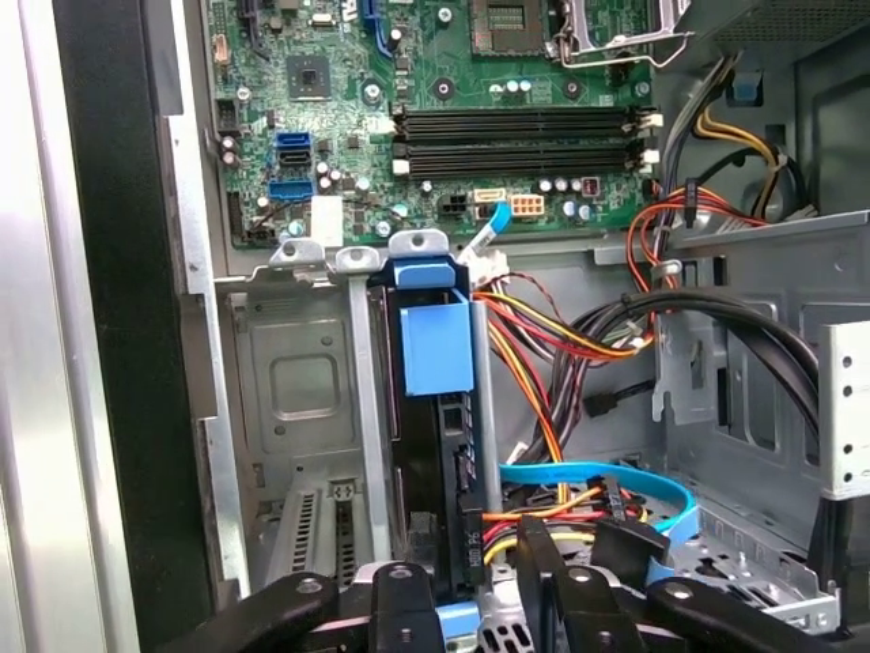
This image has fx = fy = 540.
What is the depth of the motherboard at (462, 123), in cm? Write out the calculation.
True size: about 23.3 cm
Edges: (215, 123), (643, 123)
Size in the image = 643 - 215 = 428 px
Depth = focal length * true size / size in the image = 540 * 23.3 / 428 = 29.4 cm
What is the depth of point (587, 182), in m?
0.308
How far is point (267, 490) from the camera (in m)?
0.304
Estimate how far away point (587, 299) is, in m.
0.334
